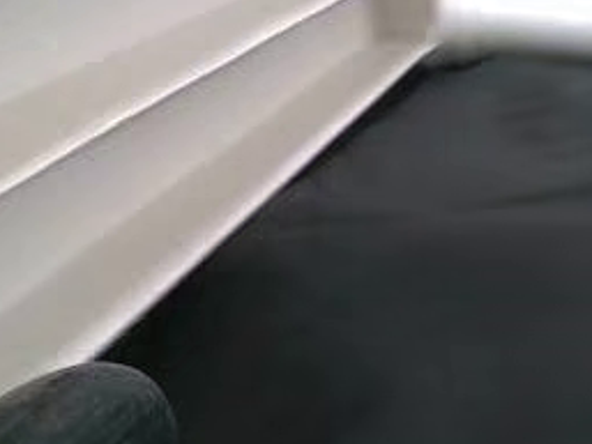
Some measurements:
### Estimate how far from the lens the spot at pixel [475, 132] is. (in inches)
It's about 15.3 inches away.

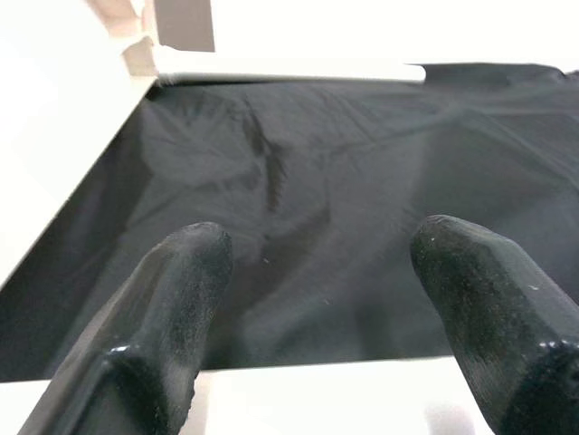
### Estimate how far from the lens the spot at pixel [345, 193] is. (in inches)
It's about 10.2 inches away.

